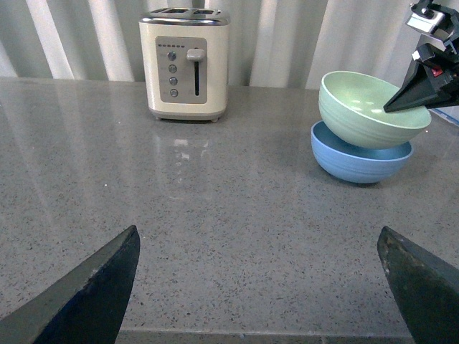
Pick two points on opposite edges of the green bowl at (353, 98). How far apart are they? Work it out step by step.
Actual size ≈ 12.6 cm
Edge pixels: (319, 99), (425, 127)
Size in the image = √((425 − 319)² + (127 − 99)²) = 110 px
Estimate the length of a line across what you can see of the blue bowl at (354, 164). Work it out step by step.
Actual size ≈ 11.4 cm
Edge pixels: (312, 145), (402, 167)
Size in the image = √((402 − 312)² + (167 − 145)²) = 93 px
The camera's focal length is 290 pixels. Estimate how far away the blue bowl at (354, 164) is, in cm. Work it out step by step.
Depth = focal length × actual size ÷ size in the image = 290 × 11.4 ÷ 93 = 35.5 cm
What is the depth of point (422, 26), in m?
0.327
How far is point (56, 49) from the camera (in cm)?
73.4
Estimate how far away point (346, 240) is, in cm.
30.6
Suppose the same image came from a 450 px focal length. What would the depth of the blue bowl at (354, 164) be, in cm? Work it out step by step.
Depth = focal length × actual size ÷ size in the image = 450 × 11.4 ÷ 93 = 55.2 cm
